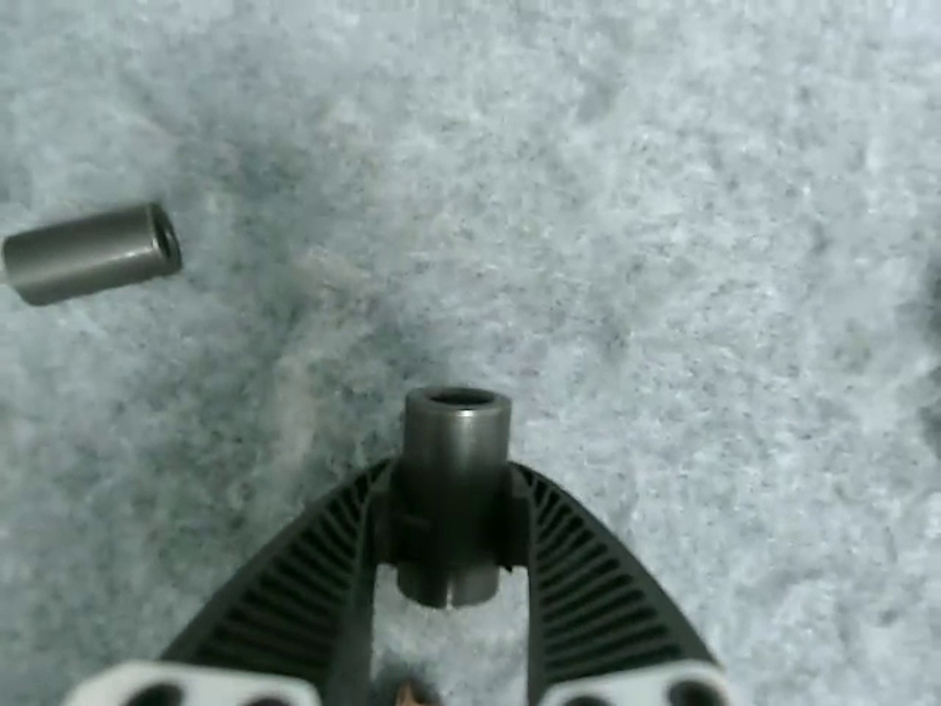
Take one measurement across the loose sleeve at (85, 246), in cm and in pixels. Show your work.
Actual span ≈ 1.7 cm
Edge pixels: (78, 218), (96, 291)
Span in pixels = sqrt((96 - 78)^2 + (291 - 218)^2) = 75 px
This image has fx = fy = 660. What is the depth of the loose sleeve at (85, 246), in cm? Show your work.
Distance from the camera = focal length * actual span / span in pixels = 660 * 1.7 / 75 = 15.0 cm
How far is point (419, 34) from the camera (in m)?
0.192
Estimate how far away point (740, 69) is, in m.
0.195
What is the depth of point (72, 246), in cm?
15.1
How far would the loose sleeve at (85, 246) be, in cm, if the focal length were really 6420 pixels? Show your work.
Distance from the camera = focal length * actual span / span in pixels = 6420 * 1.7 / 75 = 145.5 cm
